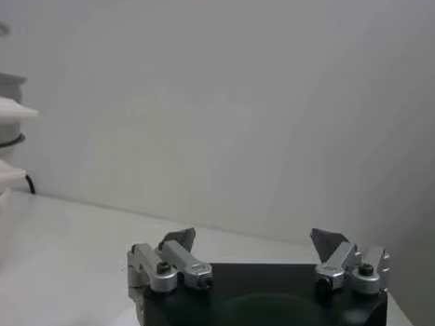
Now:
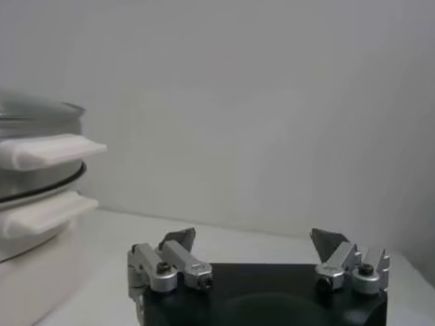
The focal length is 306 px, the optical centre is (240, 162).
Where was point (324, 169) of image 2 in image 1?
[287, 166]
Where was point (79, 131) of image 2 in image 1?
[16, 99]
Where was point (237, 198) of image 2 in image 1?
[198, 192]
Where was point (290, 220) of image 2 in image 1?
[251, 217]
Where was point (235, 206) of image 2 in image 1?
[195, 200]
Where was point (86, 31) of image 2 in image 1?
[53, 12]
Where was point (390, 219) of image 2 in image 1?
[353, 220]
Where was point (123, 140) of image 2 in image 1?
[84, 125]
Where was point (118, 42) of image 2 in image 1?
[86, 26]
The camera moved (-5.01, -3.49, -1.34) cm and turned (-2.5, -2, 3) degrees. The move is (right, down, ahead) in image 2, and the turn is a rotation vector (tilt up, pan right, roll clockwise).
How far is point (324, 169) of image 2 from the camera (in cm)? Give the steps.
Same point in image 1: (287, 166)
Lens distortion: small
Without the rotation = (287, 166) rotated by (2.5, 2, -3) degrees = (298, 150)
Parallax in x = 298 - 324 = -26 px
Pixels from centre = 298 - 240 = 58 px
Depth = (focal length * move right - pixels from centre * move ahead) / parallax = (306 * (-5.01) - 58 * (-1.34)) / (-26) = (-1533.06 - (-77.72)) / (-26) = -1455.34 / (-26) = 56.0 cm
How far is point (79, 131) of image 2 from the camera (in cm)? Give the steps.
Same point in image 1: (16, 99)
Lens distortion: small
Without the rotation = (16, 99) rotated by (2.5, 2, -3) degrees = (27, 98)
Parallax in x = 27 - 79 = -52 px
Pixels from centre = 27 - 240 = -213 px
Depth = (focal length * move right - pixels from centre * move ahead) / parallax = (306 * (-5.01) - (-213) * (-1.34)) / (-52) = (-1533.06 - 285.42) / (-52) = -1818.48 / (-52) = 35.0 cm
